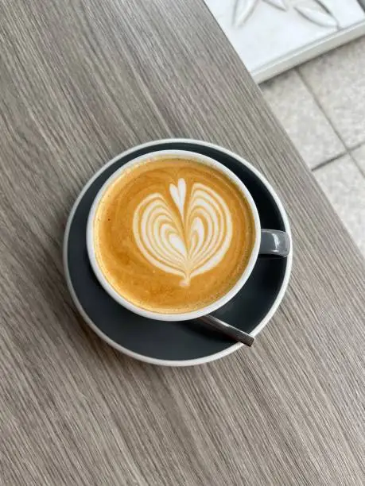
the coffee cup near column 176, row 236 width, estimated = 10.9 cm.
the saucer near column 186, row 331 physical width = 14.8 cm.
the white cup near column 246, row 271 width, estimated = 10.7 cm.
Euclidean distance the coffee cup near column 176, row 236 to the metal spoon near column 228, row 329 = 6.9 cm.
